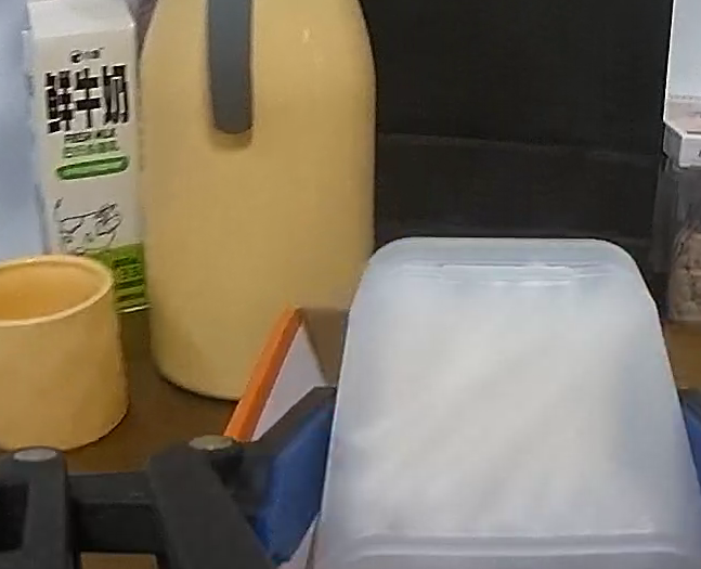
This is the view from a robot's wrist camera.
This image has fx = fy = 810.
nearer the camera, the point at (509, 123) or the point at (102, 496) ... the point at (102, 496)
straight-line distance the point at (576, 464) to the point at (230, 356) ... 13.4 inches
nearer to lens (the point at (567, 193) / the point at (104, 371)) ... the point at (104, 371)
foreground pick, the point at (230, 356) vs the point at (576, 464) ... the point at (576, 464)
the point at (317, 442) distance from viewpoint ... 5.2 inches
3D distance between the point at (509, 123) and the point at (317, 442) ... 16.8 inches
